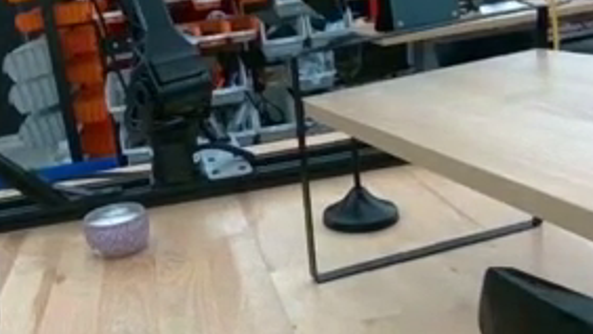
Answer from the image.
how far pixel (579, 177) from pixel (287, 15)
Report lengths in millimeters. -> The distance is about 2133 mm.
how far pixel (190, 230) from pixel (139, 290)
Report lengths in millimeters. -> The distance is about 133 mm.
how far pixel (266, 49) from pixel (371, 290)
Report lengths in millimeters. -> The distance is about 1919 mm.
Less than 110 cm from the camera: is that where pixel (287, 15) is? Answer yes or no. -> no
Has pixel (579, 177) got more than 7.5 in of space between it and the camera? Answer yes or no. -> yes
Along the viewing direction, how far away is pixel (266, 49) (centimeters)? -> About 237.0 cm from the camera.
